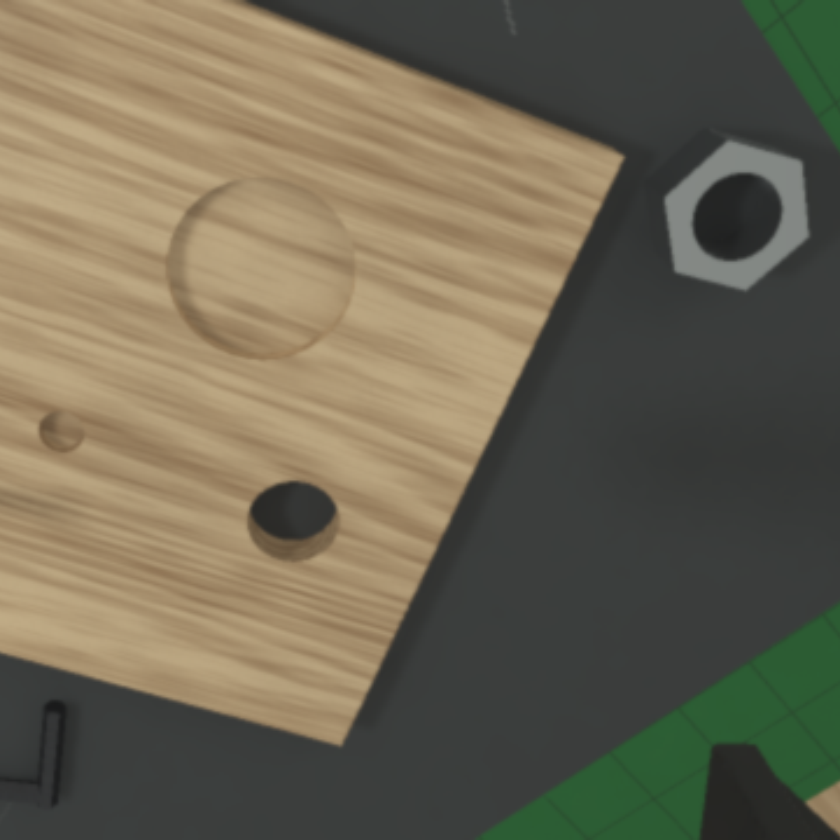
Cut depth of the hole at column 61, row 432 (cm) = 0.3
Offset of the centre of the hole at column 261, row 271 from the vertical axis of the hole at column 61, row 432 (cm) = 5.3
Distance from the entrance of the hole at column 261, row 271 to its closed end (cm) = 0.4
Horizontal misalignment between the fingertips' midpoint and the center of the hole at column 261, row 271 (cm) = 2.2
